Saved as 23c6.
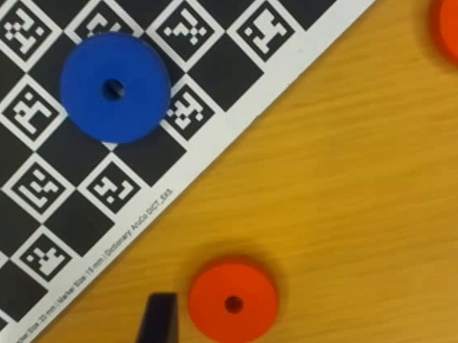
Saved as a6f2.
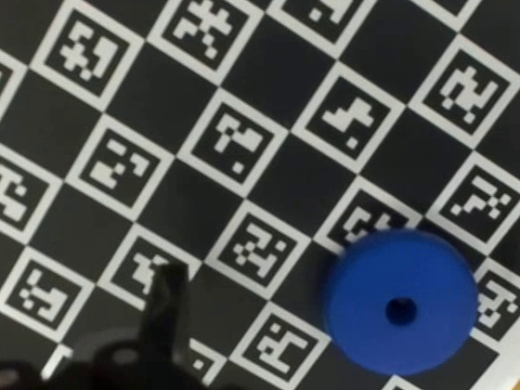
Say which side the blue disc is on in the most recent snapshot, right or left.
Right

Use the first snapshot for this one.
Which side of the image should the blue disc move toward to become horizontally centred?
Right

